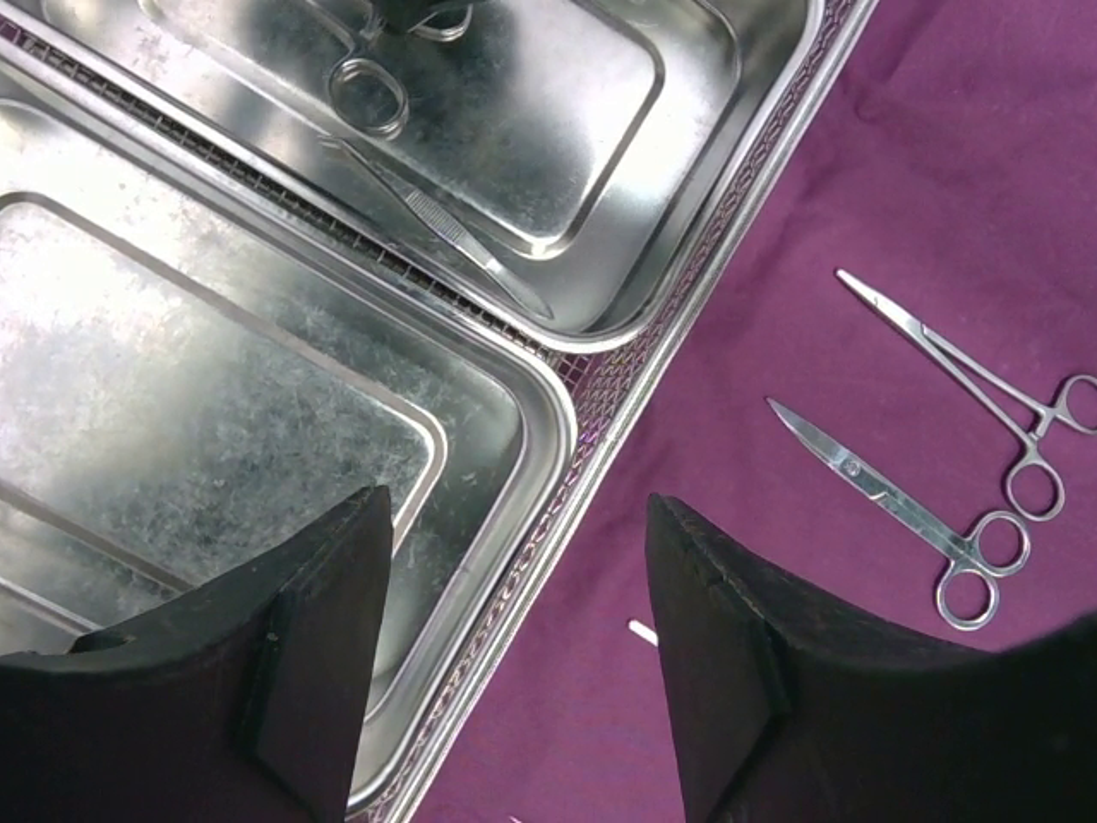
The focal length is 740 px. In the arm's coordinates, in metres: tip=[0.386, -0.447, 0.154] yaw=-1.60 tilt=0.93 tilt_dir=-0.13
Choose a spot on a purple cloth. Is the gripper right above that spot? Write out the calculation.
Purple cloth: at (1020, 179)
Where the gripper would land: (471, 482)
Gap right in the picture ≈ 0.229 m
Gap up in the picture ≈ 0.127 m
Picture right, in the arm's axes = (cos(yaw), sin(yaw)) = (cos(-1.60), sin(-1.60)) = (-0.029, -1.000)
Picture up, in the arm's axes = (-sin(yaw), cos(yaw)) = (1.000, -0.029)
Move = gap right × picture right + gap up × picture up = 0.229 × (-0.029, -1.000) + 0.127 × (1.000, -0.029) = (0.120, -0.233) m
New position = tip + move = (0.386, -0.447) + (0.120, -0.233) = (0.506, -0.680) m
Length of the move = √(0.120² + (-0.233)²) = 0.262 m
Lined up (within 0.02 m)? 0.262 ≥ 0.02, so no
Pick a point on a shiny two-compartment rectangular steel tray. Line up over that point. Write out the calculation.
Shiny two-compartment rectangular steel tray: at (125, 355)
Where the gripper would land: (471, 482)
Gap right in the picture ≈ -0.119 m
Gap up in the picture ≈ 0.044 m
Picture right, in the arm's axes = (cos(yaw), sin(yaw)) = (cos(-1.60), sin(-1.60)) = (-0.029, -1.000)
Picture up, in the arm's axes = (-sin(yaw), cos(yaw)) = (1.000, -0.029)
Move = gap right × picture right + gap up × picture up = -0.119 × (-0.029, -1.000) + 0.044 × (1.000, -0.029) = (0.047, 0.118) m
New position = tip + move = (0.386, -0.447) + (0.047, 0.118) = (0.433, -0.329) m
Length of the move = √(0.047² + 0.118²) = 0.127 m
Lined up already (within 0.02 m)? 0.127 ≥ 0.02, so no
